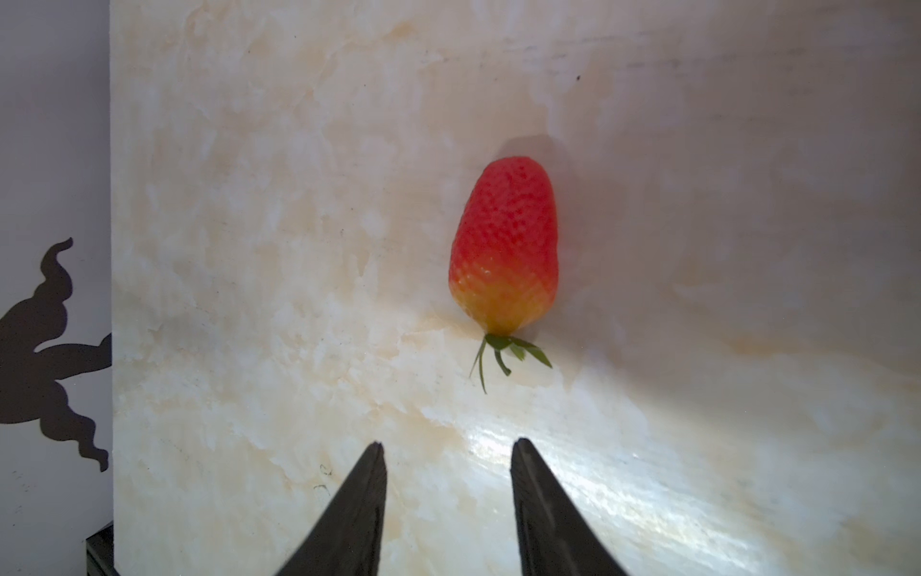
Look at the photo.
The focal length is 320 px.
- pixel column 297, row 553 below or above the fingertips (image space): below
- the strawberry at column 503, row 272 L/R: right
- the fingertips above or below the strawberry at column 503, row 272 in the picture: below
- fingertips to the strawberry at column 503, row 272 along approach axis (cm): 3
